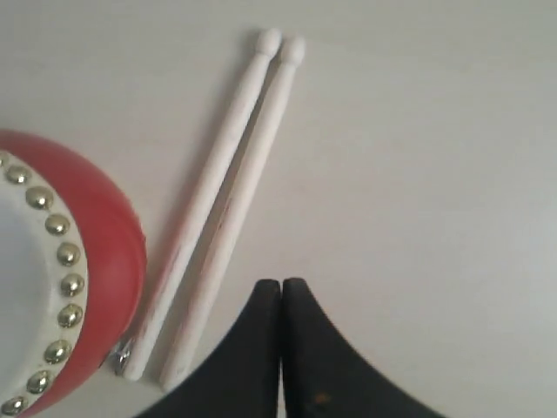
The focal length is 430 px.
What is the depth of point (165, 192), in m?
0.28
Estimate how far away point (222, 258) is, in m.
0.28
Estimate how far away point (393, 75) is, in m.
0.28
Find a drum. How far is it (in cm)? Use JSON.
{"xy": [72, 241], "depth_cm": 19.4}
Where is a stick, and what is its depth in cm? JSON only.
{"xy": [178, 363], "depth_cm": 27.5}
